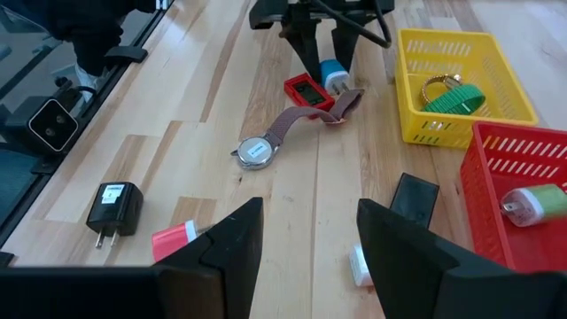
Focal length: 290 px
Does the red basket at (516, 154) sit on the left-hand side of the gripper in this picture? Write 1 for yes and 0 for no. 0
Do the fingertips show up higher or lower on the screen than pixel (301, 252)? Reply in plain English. In the shot, the fingertips appear higher than pixel (301, 252).
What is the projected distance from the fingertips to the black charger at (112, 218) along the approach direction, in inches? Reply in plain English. The axial distance from the jaws to the black charger at (112, 218) is 4 inches.
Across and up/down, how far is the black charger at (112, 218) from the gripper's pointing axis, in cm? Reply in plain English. In the gripper's own frame, pointing the fingers straight at the black charger at (112, 218) calls for a shift of 15 centimetres to the left and 7 centimetres down.
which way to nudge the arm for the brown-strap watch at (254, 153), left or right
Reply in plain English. With the gripper as reference, the brown-strap watch at (254, 153) sits to the left.
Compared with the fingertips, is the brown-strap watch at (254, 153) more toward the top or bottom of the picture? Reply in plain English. The brown-strap watch at (254, 153) is closer to the top edge than the fingertips.
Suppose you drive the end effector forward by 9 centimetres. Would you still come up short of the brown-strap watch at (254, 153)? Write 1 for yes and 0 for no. 1
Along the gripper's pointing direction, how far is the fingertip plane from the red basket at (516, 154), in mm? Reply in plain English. The remaining forward travel before the fingers are even with the red basket at (516, 154) is 157 millimetres.
